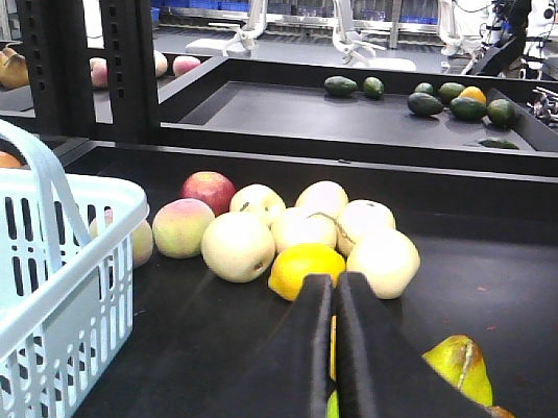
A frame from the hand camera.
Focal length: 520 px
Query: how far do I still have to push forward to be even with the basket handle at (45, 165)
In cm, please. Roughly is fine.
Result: 22 centimeters.
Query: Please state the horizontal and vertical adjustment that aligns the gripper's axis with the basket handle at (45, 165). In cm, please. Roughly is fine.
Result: Left by 18 centimeters and down by 4 centimeters.
